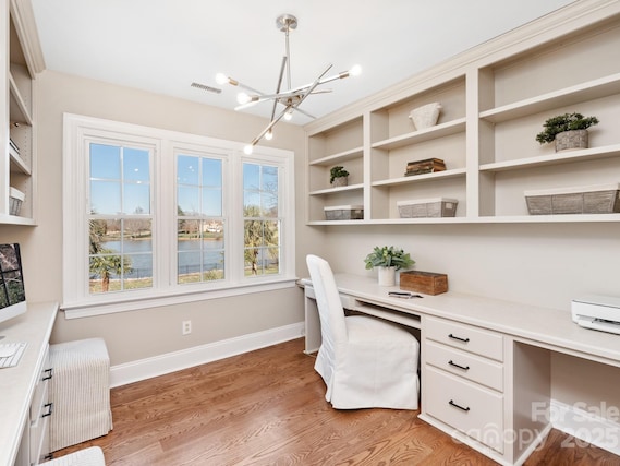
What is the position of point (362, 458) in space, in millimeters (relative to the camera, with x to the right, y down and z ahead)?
(293, 1281, 1805)

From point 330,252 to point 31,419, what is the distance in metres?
3.09

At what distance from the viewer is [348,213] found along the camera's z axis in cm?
333

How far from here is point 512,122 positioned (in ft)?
7.63

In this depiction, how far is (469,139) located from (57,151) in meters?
3.07

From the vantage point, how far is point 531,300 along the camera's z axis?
7.33 ft

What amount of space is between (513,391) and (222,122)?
3.11 meters

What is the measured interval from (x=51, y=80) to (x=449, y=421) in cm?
369

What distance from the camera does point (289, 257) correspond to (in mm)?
3668

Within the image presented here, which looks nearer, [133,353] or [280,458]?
[280,458]

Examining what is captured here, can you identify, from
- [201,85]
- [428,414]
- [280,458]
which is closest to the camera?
[280,458]

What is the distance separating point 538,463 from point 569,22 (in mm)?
2497

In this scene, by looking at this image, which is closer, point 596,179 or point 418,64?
point 596,179

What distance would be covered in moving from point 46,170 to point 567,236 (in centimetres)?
367

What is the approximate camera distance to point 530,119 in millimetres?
2240

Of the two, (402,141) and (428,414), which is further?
(402,141)

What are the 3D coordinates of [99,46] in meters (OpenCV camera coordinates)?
(-1.41, -1.25, 2.04)

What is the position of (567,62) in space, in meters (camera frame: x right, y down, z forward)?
(1.63, -1.08, 2.08)

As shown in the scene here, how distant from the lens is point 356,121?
11.3 feet

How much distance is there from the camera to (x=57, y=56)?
2.12m

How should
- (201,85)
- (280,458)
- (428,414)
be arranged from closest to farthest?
(280,458) < (428,414) < (201,85)

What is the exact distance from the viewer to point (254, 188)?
3444 millimetres

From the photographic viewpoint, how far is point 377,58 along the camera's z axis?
2.32 m
